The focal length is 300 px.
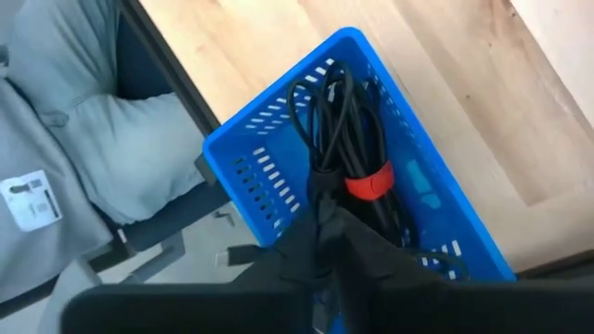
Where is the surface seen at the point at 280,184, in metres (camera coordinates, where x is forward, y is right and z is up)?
(0.228, -0.010, -0.012)

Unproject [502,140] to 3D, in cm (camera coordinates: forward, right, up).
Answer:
(17.6, 12.3, 1.7)

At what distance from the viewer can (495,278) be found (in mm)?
142

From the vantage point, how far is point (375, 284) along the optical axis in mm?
62

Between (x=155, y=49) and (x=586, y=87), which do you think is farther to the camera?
(x=155, y=49)

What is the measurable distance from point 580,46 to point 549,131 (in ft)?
0.143

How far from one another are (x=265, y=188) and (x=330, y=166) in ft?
0.202

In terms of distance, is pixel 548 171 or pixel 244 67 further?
pixel 244 67

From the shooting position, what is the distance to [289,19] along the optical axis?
8.16 inches

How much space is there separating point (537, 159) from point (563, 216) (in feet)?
0.123

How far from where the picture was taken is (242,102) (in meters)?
0.238

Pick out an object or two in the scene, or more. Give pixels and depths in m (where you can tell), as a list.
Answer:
- blue basket [269, 139]: 0.232 m
- red tie [369, 184]

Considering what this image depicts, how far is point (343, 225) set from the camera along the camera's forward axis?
8.8cm

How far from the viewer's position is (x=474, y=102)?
0.580 feet

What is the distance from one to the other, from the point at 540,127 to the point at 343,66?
11.8 cm

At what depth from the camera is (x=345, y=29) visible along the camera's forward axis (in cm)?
14.1

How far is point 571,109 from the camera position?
161 mm

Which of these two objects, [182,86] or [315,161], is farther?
[182,86]
